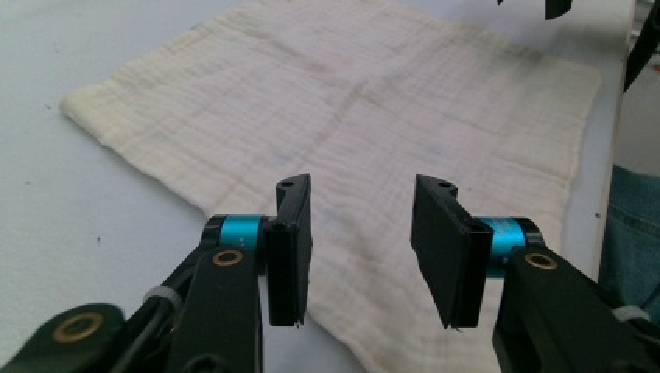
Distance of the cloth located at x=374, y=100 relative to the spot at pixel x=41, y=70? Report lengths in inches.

9.4 in

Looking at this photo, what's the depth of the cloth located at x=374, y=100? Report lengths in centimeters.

23.8 cm

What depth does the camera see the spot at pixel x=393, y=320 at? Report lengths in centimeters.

14.1 cm

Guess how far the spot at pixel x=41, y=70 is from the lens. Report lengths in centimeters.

23.8 cm

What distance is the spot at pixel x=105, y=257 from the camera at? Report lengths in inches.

5.9 in

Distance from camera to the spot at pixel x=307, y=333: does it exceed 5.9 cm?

Yes

